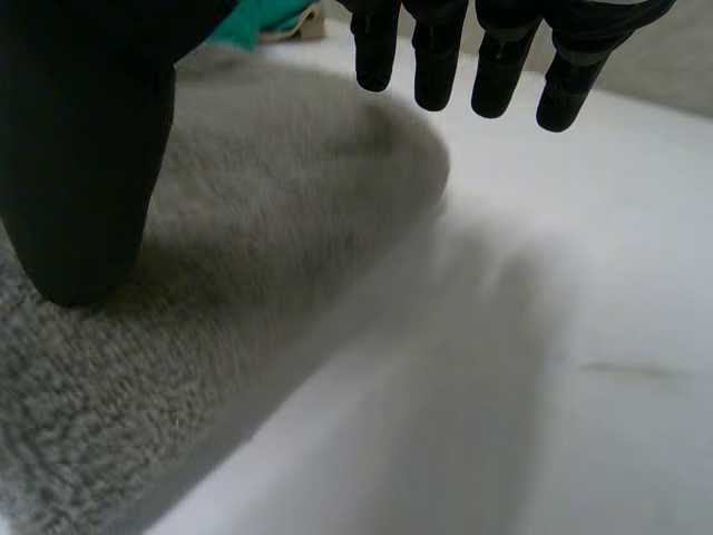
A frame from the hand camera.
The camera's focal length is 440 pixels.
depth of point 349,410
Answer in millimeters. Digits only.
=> 137
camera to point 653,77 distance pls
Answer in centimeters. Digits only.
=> 52.5
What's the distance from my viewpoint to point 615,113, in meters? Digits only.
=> 0.473
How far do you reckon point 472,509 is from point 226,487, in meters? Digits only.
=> 0.065
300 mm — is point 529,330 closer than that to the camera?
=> Yes
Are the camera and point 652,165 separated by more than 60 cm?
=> No
